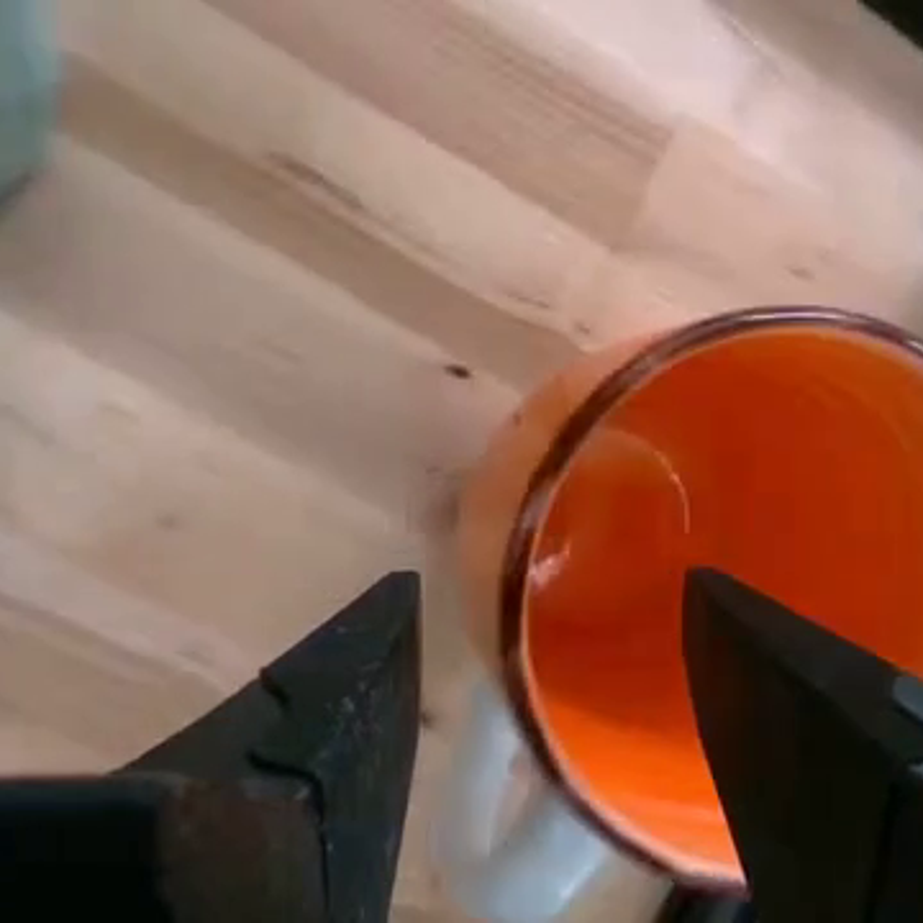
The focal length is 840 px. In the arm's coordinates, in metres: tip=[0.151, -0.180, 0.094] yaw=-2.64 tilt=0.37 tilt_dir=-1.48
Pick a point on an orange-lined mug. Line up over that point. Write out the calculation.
Orange-lined mug: pixel (873, 524)
Going straight down, the gripper lands at: (460, 524)
Gap right in the image ≈ 0.070 m
Gap up in the image ≈ 0.006 m
Image right, in the arm's axes = (cos(yaw), sin(yaw)) = (cos(-2.64), sin(-2.64)) = (-0.877, -0.481)
Image up, in the arm's axes = (-sin(yaw), cos(yaw)) = (0.481, -0.877)
Move = gap right · image right + gap up · image up = 0.070 · (-0.877, -0.481) + 0.006 · (0.481, -0.877) = (-0.059, -0.039) m
New position = tip + move = (0.151, -0.180) + (-0.059, -0.039) = (0.092, -0.219) m
Distance to move = √((-0.059)² + (-0.039)²) = 0.071 m
Lined up before the move (within 0.02 m)? 0.071 ≥ 0.02, so no
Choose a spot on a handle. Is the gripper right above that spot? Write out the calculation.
Handle: pixel (514, 880)
Going straight down, the gripper lands at: (460, 524)
Gap right in the image ≈ 0.016 m
Gap up in the image ≈ -0.098 m
Image right, in the arm's axes = (cos(yaw), sin(yaw)) = (cos(-2.64), sin(-2.64)) = (-0.877, -0.481)
Image up, in the arm's axes = (-sin(yaw), cos(yaw)) = (0.481, -0.877)
Move = gap right · image right + gap up · image up = 0.016 · (-0.877, -0.481) + (-0.098) · (0.481, -0.877) = (-0.061, 0.078) m
New position = tip + move = (0.151, -0.180) + (-0.061, 0.078) = (0.090, -0.102) m
Distance to move = √((-0.061)² + 0.078²) = 0.099 m
Lined up (within 0.02 m)? 0.099 ≥ 0.02, so no
